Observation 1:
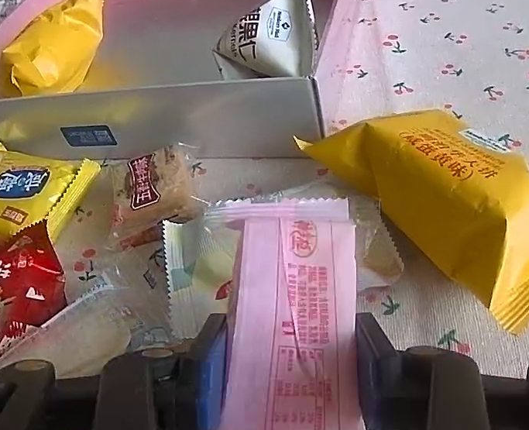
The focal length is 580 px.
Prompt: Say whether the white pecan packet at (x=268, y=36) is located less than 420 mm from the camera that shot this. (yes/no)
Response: yes

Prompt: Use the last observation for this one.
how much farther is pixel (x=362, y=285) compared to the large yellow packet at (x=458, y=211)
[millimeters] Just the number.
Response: 28

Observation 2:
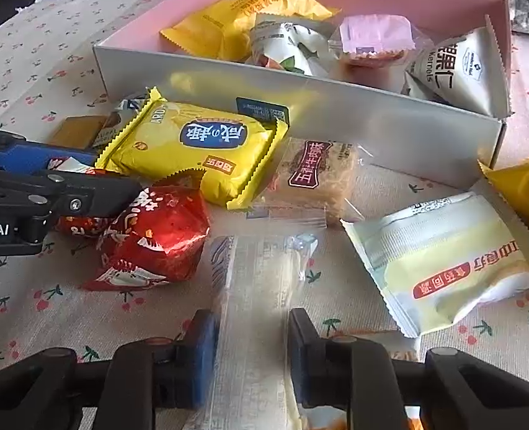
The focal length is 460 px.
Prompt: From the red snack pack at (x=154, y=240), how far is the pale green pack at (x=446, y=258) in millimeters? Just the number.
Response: 119

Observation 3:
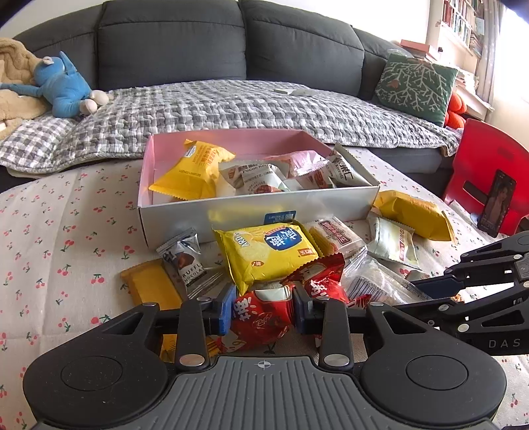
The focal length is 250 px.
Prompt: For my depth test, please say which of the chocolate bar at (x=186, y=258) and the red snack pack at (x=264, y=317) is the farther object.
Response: chocolate bar

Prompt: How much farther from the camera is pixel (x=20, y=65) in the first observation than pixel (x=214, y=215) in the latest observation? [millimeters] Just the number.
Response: 98

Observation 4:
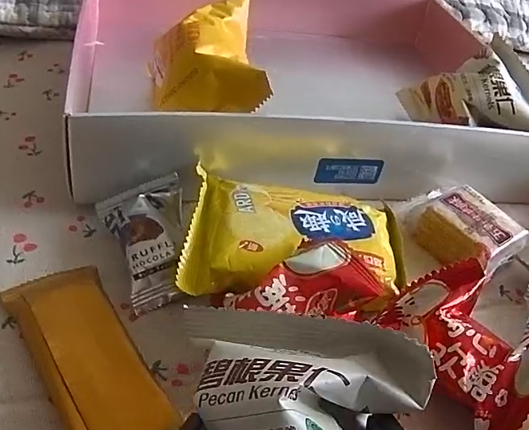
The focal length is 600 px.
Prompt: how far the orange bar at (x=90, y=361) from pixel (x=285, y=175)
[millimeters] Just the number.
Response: 120

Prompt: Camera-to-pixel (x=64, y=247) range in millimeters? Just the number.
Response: 246

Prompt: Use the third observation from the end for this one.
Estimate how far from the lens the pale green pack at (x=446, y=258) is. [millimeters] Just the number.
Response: 180

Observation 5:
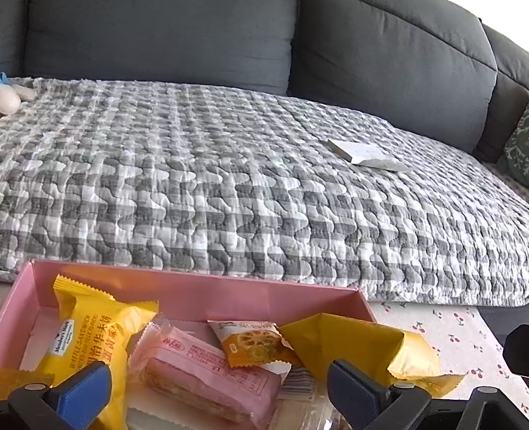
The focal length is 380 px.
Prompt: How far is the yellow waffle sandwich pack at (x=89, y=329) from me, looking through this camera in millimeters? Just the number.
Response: 190

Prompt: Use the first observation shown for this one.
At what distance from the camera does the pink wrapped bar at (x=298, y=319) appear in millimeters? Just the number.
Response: 133

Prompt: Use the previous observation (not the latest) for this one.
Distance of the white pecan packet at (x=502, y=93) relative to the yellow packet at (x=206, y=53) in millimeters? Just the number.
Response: 154

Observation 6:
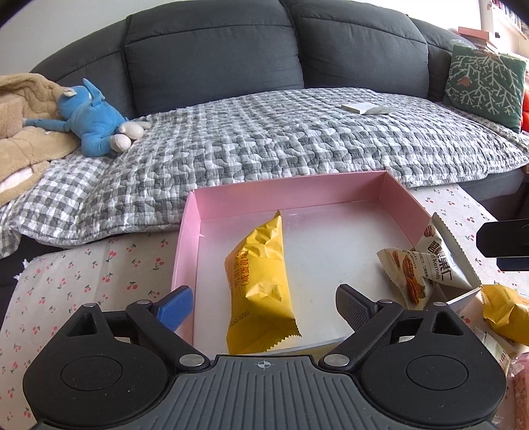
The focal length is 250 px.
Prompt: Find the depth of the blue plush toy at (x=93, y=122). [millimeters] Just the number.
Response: 452

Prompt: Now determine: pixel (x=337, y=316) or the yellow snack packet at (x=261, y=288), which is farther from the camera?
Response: pixel (x=337, y=316)

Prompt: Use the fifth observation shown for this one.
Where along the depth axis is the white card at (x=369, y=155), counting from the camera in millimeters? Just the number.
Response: 488

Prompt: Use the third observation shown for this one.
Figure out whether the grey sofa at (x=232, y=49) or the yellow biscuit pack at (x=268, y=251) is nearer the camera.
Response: yellow biscuit pack

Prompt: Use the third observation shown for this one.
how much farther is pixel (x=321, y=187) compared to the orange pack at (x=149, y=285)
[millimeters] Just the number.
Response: 87

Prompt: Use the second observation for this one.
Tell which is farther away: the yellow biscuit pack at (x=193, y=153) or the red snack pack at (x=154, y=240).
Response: yellow biscuit pack

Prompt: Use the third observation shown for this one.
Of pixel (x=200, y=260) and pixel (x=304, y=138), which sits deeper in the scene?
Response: pixel (x=304, y=138)

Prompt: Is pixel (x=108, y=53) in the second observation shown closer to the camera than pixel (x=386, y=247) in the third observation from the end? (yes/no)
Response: no

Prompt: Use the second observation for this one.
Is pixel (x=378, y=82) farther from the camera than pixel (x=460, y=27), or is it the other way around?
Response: pixel (x=460, y=27)

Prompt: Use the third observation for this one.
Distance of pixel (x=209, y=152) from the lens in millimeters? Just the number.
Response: 273

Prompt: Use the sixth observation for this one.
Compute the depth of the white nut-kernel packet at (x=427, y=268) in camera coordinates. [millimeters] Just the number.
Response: 167

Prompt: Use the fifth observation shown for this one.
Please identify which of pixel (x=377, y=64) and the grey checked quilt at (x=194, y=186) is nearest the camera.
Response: grey checked quilt at (x=194, y=186)

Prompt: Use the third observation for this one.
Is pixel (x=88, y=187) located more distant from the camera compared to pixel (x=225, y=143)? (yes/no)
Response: no

